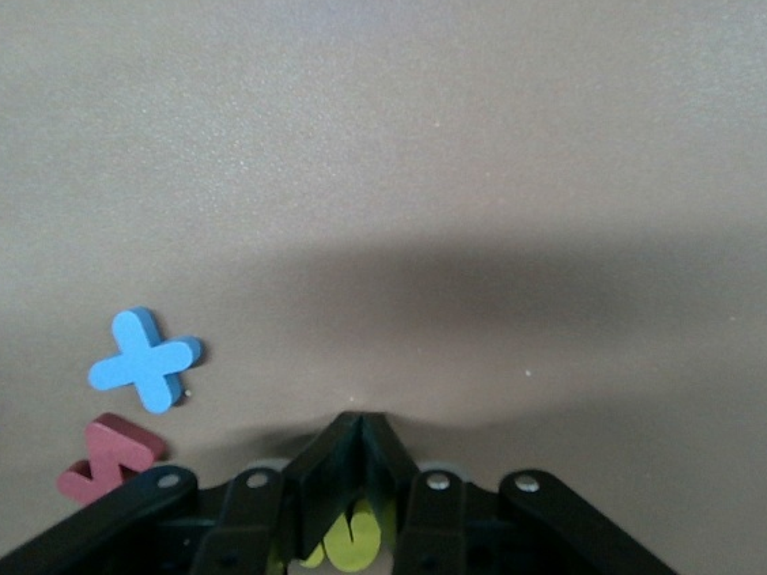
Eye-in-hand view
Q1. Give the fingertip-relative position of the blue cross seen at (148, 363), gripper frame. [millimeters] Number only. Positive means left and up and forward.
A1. [60, 30, -13]

